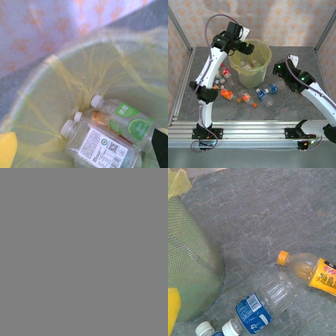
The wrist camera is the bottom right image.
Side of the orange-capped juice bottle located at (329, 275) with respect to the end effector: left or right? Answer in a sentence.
To bring the tool in line with the orange-capped juice bottle located at (329, 275), nudge it right.
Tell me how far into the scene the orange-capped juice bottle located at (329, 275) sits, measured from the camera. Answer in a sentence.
The camera is separated from the orange-capped juice bottle located at (329, 275) by 30.6 cm.
